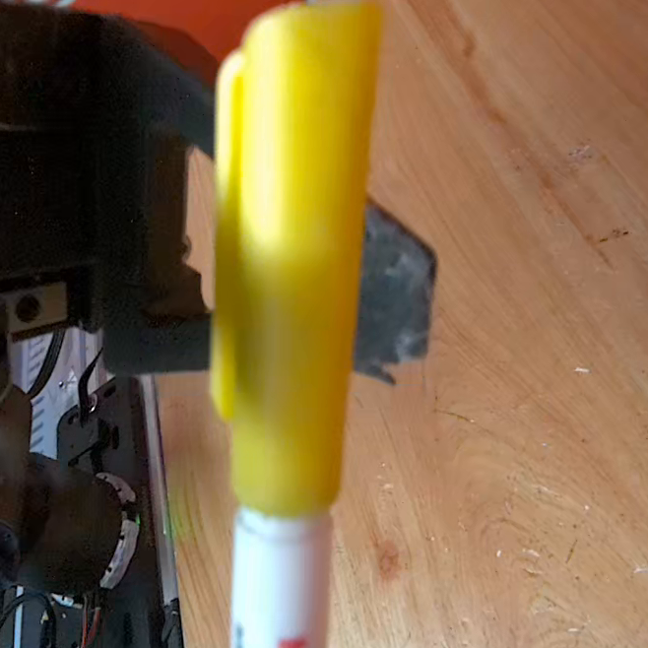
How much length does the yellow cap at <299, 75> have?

40mm end to end.

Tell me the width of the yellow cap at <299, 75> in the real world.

13mm wide.

